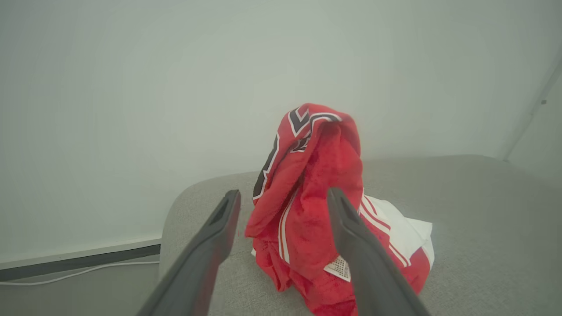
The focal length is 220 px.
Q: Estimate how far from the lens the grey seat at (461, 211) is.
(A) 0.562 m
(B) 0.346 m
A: B
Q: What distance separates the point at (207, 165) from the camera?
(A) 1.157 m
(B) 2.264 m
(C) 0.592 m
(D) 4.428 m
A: C
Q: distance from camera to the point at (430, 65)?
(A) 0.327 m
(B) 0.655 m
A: B
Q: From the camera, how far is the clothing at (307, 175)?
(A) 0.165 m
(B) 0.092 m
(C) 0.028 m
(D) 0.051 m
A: A
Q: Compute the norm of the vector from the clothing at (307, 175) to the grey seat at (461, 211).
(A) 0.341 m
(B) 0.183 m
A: A
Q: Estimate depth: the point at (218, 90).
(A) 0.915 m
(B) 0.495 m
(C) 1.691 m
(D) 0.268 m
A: B
